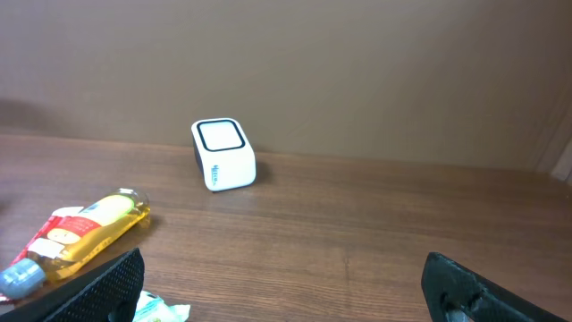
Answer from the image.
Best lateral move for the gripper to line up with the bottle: left.
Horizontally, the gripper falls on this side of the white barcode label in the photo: right
